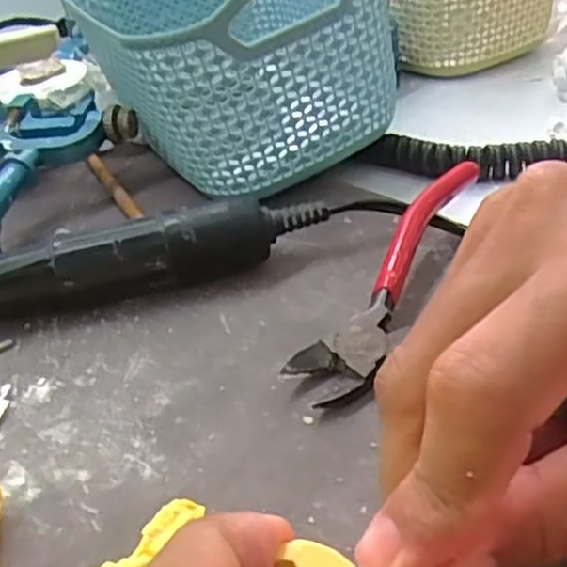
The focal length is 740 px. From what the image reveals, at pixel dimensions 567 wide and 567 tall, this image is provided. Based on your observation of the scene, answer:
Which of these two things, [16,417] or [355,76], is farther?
[355,76]

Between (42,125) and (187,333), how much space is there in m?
0.164

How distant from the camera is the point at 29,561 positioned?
0.181m

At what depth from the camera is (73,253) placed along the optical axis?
0.258m

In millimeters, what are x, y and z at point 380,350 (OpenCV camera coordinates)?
(29, 20, 219)

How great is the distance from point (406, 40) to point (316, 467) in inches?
12.54

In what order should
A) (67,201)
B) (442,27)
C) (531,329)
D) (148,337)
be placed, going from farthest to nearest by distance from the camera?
(442,27) > (67,201) > (148,337) > (531,329)

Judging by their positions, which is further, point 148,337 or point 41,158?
point 41,158

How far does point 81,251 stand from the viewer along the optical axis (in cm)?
25.8

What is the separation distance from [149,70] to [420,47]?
207 mm

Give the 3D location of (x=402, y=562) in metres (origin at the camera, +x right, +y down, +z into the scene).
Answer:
(0.022, 0.050, 0.134)

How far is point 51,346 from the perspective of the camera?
255 millimetres

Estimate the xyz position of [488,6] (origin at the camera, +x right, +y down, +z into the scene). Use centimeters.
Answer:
(11.7, -15.9, 41.8)

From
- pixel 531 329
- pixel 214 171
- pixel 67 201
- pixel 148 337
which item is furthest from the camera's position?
pixel 67 201

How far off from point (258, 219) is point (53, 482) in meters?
0.116

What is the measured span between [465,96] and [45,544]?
0.331 m

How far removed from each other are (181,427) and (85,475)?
2.9cm

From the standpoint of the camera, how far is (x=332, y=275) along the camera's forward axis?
0.274 metres

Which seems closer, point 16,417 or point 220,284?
point 16,417

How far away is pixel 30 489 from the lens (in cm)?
20.1

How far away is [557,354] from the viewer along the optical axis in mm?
123

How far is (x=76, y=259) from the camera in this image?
0.257 m

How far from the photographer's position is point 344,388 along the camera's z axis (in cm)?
21.2
